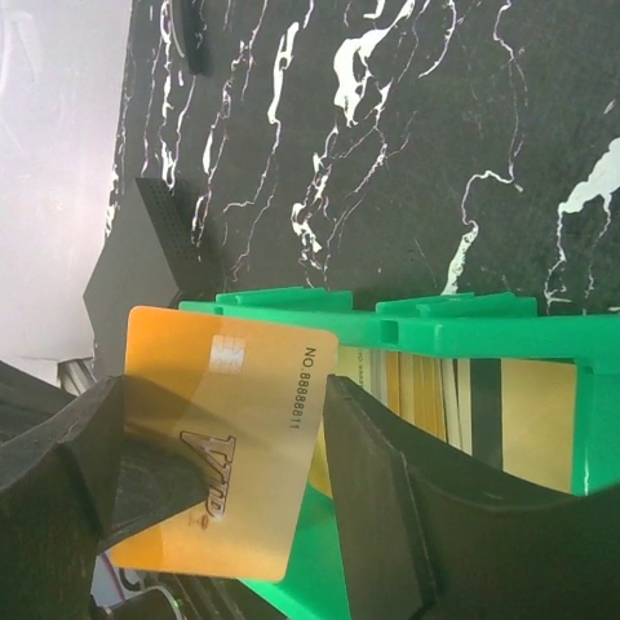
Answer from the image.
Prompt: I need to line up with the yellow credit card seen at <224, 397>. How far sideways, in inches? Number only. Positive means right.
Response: 0.2

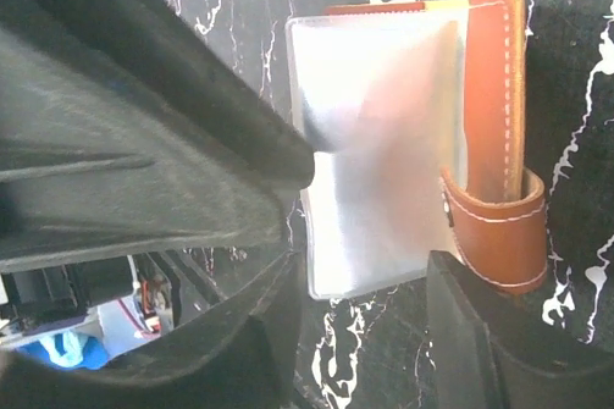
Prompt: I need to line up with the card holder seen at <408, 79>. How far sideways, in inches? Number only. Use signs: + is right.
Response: 0.7

